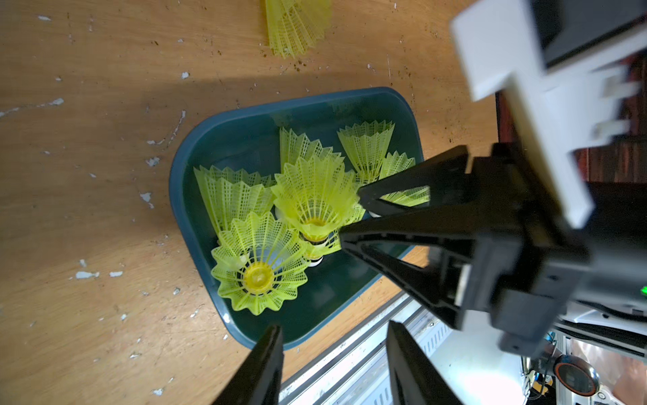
Which way should the end effector shift to line up with the neon yellow-green shuttlecock near 259,253, left or right? Answer: Left.
depth from camera for the neon yellow-green shuttlecock near 259,253 Answer: ~7.0 inches.
